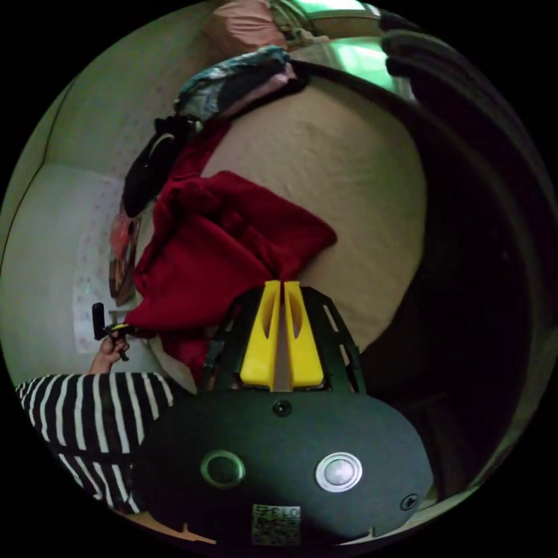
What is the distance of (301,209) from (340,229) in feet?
0.186

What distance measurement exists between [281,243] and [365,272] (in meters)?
0.108

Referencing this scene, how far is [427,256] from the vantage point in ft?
0.445

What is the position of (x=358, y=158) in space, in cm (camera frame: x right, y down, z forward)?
(10.3, -16.6, 16.8)

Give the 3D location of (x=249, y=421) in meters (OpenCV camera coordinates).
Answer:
(-0.010, 0.043, 0.040)

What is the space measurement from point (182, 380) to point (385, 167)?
0.590m

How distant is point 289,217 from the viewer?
20.7 cm

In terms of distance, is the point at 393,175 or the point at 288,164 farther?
the point at 288,164

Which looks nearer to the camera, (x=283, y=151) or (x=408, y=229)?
(x=408, y=229)

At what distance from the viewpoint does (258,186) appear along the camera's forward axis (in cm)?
22.8

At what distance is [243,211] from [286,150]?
0.126 meters

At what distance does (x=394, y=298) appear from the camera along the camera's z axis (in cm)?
15.2

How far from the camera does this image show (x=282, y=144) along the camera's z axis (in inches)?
8.75

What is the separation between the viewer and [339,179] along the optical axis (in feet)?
0.587

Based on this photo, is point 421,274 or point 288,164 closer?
point 421,274

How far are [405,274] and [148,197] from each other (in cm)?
70.9

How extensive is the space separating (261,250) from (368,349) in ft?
0.587

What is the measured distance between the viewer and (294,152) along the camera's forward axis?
211 millimetres

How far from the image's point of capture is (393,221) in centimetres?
15.2

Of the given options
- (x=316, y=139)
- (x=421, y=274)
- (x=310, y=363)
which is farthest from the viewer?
(x=316, y=139)

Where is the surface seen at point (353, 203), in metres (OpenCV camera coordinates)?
(0.086, -0.095, 0.172)

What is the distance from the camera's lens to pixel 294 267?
0.632 ft

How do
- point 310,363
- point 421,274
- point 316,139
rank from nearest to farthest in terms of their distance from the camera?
point 310,363
point 421,274
point 316,139
